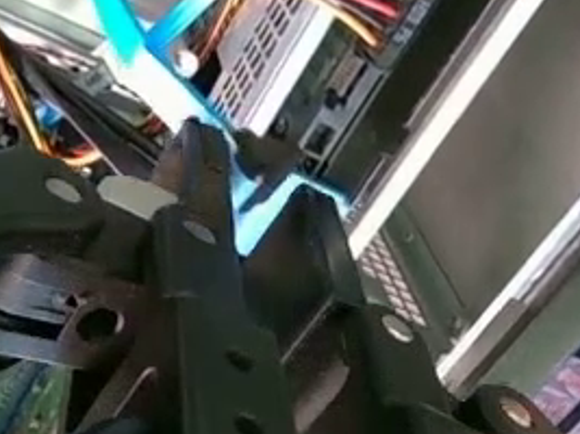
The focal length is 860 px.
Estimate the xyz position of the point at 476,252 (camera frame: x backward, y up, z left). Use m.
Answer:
(-0.290, -0.012, -0.060)

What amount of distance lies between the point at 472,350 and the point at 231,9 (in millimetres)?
127

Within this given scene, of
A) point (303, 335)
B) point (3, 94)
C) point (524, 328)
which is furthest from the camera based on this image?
point (3, 94)

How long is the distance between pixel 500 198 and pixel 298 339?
0.176 metres

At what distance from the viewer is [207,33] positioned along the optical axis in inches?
10.97

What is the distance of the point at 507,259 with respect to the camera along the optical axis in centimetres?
27.6

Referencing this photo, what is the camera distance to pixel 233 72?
0.254 meters

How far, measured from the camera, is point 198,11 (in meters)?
0.286

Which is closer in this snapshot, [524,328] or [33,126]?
[524,328]

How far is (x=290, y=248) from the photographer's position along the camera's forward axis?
14.1cm

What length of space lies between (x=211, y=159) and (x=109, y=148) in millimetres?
152

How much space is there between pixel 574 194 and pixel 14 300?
19.4 cm

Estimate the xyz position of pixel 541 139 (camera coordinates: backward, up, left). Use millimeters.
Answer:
(-279, 24, -77)

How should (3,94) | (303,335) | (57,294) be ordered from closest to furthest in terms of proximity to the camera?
1. (57,294)
2. (303,335)
3. (3,94)

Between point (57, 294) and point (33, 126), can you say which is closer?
point (57, 294)

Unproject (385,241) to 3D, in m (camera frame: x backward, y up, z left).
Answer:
(-0.325, -0.010, -0.035)

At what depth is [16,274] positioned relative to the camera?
0.098 meters

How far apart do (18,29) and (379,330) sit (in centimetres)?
26.0

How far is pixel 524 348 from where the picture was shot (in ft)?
0.776

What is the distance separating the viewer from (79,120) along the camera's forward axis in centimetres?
28.8

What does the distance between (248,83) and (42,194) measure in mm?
138

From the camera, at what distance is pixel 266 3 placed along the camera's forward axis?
25.1 cm

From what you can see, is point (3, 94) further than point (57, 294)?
Yes
